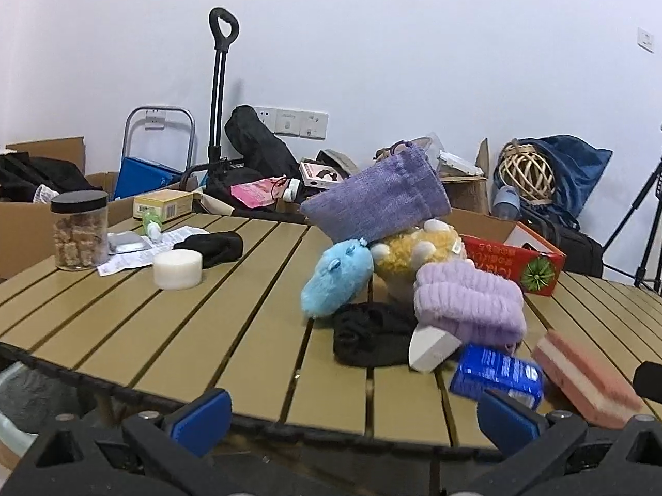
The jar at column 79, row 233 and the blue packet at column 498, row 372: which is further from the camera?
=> jar
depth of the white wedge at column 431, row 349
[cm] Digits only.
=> 31.9
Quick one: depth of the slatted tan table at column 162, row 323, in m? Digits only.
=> 0.338
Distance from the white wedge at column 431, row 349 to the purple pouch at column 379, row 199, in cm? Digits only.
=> 14.9
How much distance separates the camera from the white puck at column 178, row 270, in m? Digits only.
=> 0.404
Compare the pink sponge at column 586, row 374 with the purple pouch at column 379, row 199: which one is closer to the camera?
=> pink sponge
